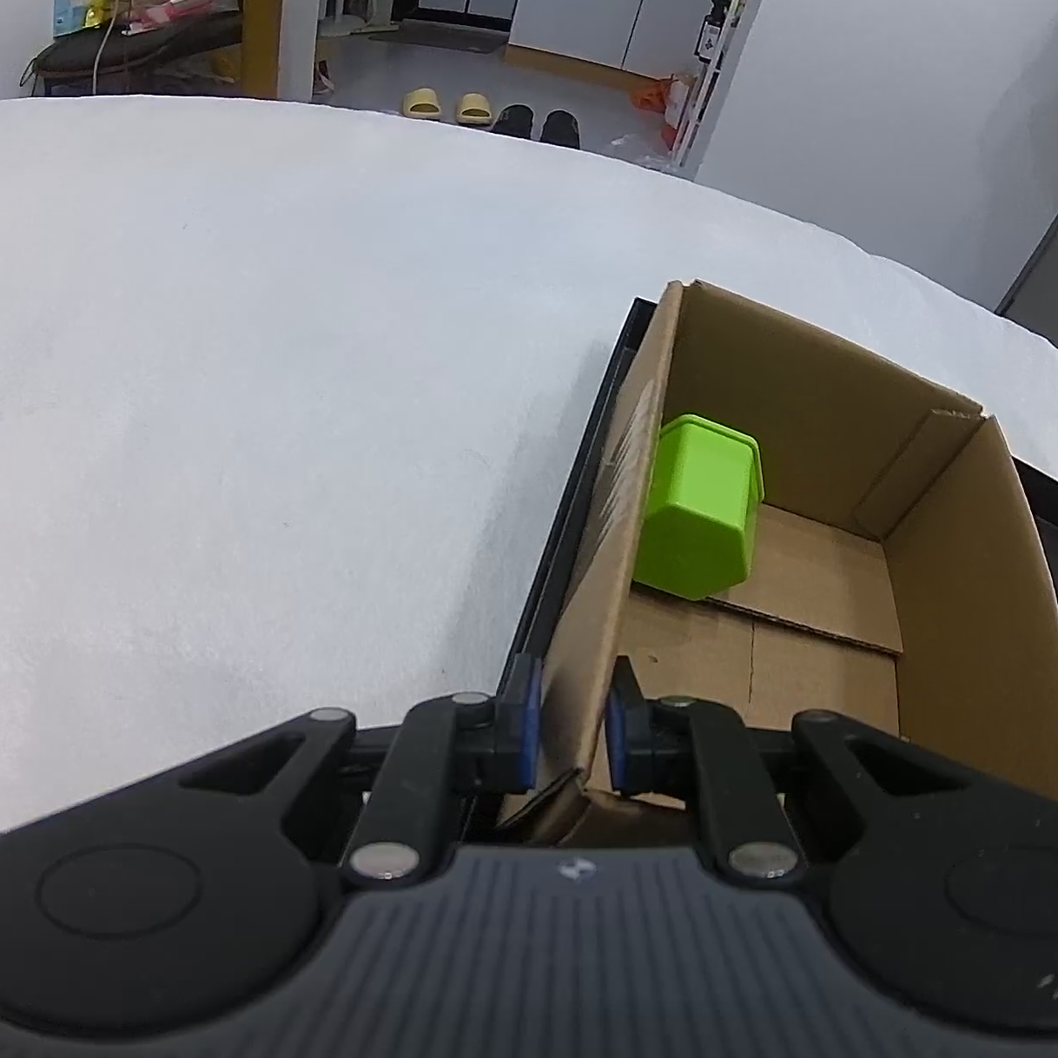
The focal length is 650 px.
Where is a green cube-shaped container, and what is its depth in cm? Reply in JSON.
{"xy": [709, 484], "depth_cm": 21.8}
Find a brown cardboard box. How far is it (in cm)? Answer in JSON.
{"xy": [896, 598], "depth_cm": 26.5}
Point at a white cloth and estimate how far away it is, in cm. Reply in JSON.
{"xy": [241, 390], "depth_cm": 27.1}
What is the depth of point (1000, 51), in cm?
87.8
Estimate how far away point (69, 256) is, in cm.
31.0
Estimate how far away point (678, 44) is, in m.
1.89
